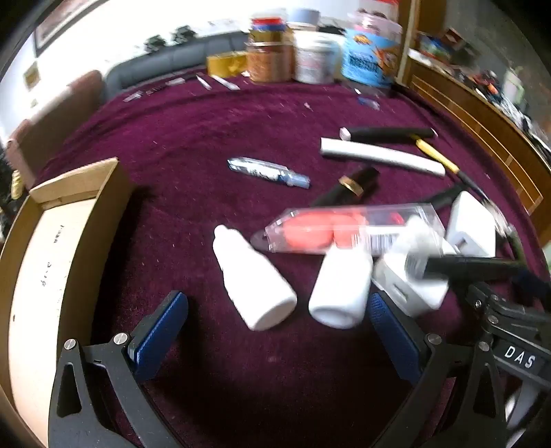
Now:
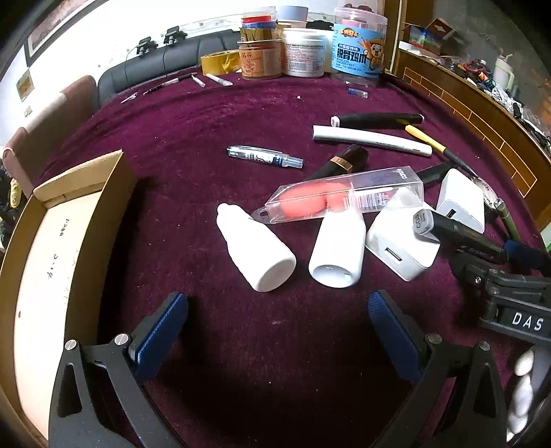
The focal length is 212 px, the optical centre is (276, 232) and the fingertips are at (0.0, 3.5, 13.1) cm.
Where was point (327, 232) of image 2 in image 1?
[330, 269]
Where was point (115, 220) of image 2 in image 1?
[109, 231]
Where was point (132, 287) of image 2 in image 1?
[125, 306]
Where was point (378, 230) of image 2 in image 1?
[386, 263]
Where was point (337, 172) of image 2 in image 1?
[345, 196]
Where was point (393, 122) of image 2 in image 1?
[404, 137]
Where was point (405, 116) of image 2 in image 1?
[417, 132]
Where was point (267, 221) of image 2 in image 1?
[268, 248]
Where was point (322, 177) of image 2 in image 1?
[328, 204]
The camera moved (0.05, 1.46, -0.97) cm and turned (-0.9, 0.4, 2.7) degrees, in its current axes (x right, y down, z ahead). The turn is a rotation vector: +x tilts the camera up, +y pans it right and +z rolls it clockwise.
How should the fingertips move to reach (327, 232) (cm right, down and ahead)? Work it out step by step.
Same point in image 1: (330, 269)
Lens distortion: small
Without the rotation = (330, 269) rotated by (0.9, -0.4, -2.7) degrees = (330, 263)
Parallax in y = 263 - 232 = 31 px
Pixels from centre = 263 - 232 = 31 px
Depth = (focal length * move down - pixels from centre * move ahead) / parallax = (212 * 1.46 - 31 * (-0.97)) / 31 = (309.52 - (-30.07)) / 31 = 339.59 / 31 = 11.0 cm
Right of the camera = (x - centre x) * depth / focal length = (327 - 276) * 11.0 / 212 = 2.6 cm
Down from the camera = (y - centre y) * depth / focal length = (232 - 232) * 11.0 / 212 = 0.0 cm
Offset = (right, down, depth) - fingertips = (2.6, 0.0, 11.0) - (0.0, 3.5, 13.1) = (2.6, -3.5, -2.1) cm
If I closed now, would that point be between the fingertips? no
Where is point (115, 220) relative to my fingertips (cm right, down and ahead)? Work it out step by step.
Same point in image 1: (109, 231)
Lens distortion: too large to triangulate
Depth: about 13.1 cm
Right of the camera: about -12.8 cm
Down from the camera: about -1.0 cm
Offset = (right, down, depth) - fingertips = (-12.8, -1.0, 13.1) - (0.0, 3.5, 13.1) = (-12.8, -4.5, 0.0) cm
If I closed now, would that point be between the fingertips? no
